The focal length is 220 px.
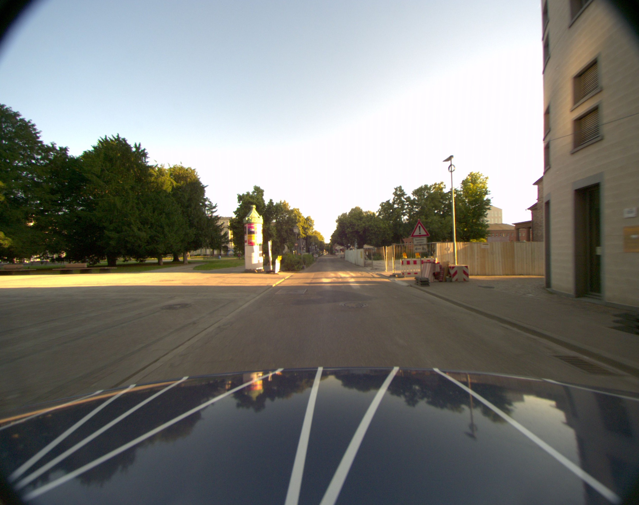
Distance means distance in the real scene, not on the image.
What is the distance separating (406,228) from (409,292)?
38.9 metres

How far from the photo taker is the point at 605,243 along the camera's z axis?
5.48 metres

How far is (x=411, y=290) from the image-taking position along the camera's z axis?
1015 centimetres

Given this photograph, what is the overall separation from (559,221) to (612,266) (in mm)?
2031

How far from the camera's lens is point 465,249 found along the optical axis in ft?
44.0

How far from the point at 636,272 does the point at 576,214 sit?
2026 millimetres

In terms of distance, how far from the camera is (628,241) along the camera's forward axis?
5.05 m

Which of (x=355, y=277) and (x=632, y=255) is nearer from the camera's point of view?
(x=632, y=255)

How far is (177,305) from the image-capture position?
7.35m

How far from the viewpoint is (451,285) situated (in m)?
10.5

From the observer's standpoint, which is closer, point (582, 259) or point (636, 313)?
point (636, 313)

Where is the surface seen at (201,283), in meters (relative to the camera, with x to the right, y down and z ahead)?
(-6.48, 1.52, 12.20)

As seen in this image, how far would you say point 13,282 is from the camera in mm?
13340

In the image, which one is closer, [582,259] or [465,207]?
[582,259]

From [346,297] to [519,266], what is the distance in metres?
12.0

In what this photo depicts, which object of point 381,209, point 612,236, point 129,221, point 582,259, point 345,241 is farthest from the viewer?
point 345,241

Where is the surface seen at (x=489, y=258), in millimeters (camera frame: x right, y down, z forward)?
(10095, 218, 13384)

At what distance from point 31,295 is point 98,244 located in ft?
72.5

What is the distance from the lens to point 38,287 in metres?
11.3

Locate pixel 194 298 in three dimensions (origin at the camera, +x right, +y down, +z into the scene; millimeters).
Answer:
(-4657, 1615, 8269)

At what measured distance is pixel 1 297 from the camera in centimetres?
885

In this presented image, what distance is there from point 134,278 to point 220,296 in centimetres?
1065

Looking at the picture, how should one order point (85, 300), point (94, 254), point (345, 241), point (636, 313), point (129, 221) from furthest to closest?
point (345, 241), point (94, 254), point (129, 221), point (85, 300), point (636, 313)
